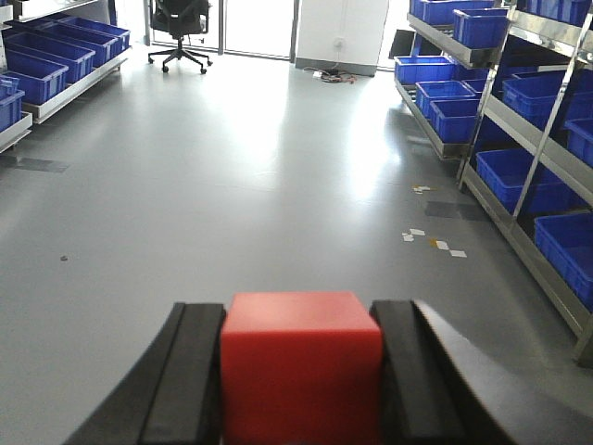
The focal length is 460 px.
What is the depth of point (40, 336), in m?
1.427
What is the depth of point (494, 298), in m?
1.821
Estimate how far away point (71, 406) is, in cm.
122.9
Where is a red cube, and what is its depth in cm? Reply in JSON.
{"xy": [301, 352], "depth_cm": 9.2}
